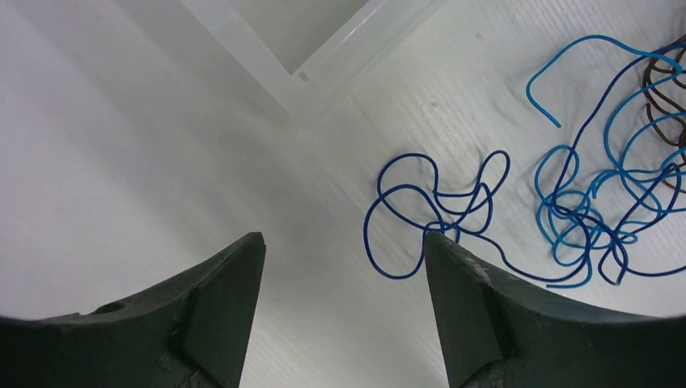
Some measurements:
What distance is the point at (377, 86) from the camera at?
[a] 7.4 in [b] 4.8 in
[a]
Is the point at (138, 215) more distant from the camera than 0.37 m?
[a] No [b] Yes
[a]
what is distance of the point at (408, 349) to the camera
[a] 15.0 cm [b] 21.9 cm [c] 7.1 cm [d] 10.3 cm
[b]
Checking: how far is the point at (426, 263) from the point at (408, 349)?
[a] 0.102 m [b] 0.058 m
[a]
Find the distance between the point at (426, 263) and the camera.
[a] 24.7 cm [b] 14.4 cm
[b]
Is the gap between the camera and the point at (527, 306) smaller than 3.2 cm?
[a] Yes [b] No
[b]
